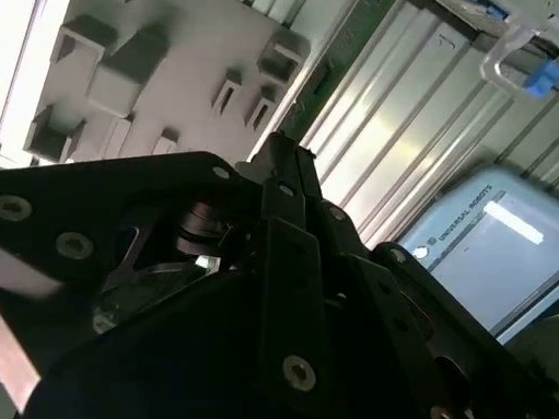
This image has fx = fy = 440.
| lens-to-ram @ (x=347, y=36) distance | 16.6 cm |
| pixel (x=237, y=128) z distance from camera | 43.1 cm |
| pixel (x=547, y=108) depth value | 45.3 cm |
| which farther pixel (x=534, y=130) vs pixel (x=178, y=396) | Pixel (x=534, y=130) |
